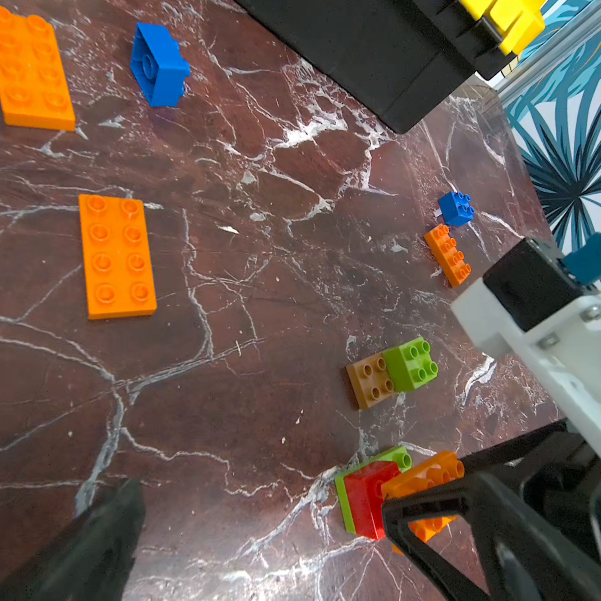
Query: Toward which side of the image, left or right, must the small blue brick located at (x=160, y=67) move to be horizontally centred?
Result: Right.
Query: To bring the lime green brick located at (x=413, y=370) to the small blue brick located at (x=160, y=67), is the motion to the right or to the left in the image?
Result: Left.
Query: Considering only the image's vertical axis, to reach the lime green brick located at (x=413, y=370), which way does the small blue brick located at (x=160, y=67) need to move?
Result: Down.
